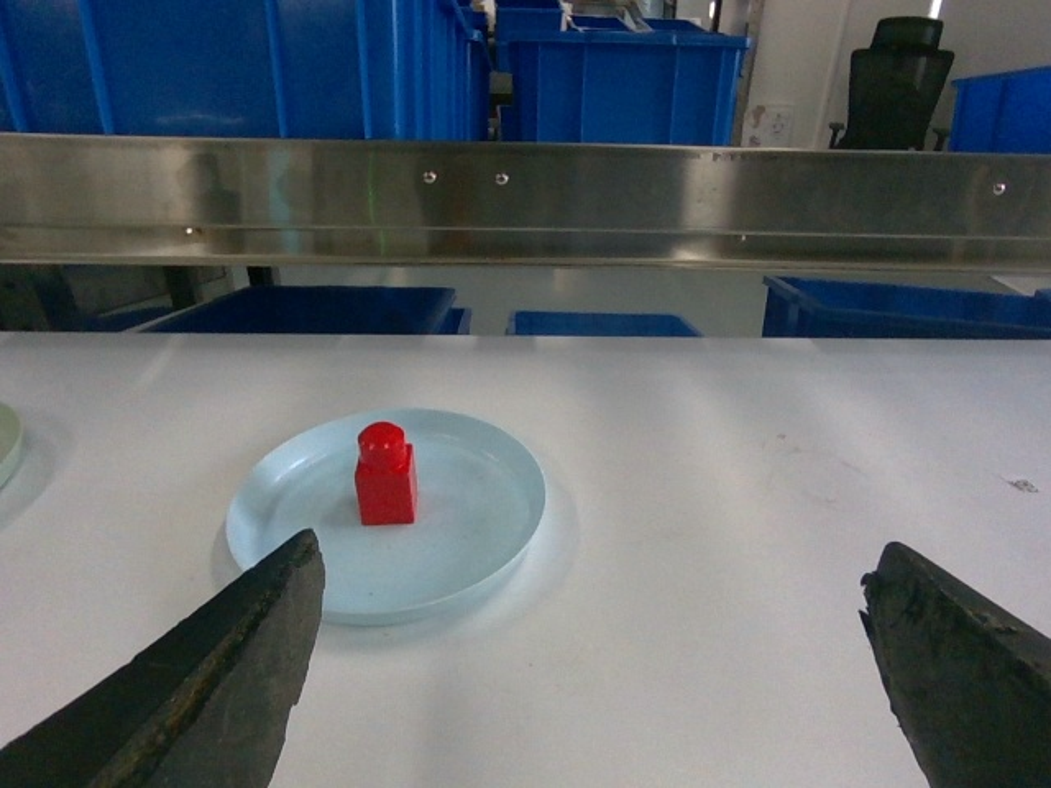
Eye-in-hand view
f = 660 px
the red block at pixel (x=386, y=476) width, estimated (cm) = 3
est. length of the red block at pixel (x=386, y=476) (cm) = 6
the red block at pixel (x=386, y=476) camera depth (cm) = 37
